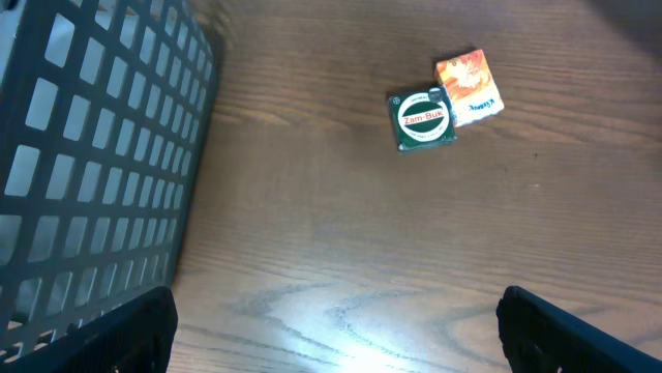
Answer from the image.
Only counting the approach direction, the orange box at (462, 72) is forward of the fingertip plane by 0.322 m.
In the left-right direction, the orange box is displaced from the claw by 0.144 m to the right.
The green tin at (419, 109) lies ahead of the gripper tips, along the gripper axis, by 0.305 m.
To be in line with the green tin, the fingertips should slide 0.096 m to the right.
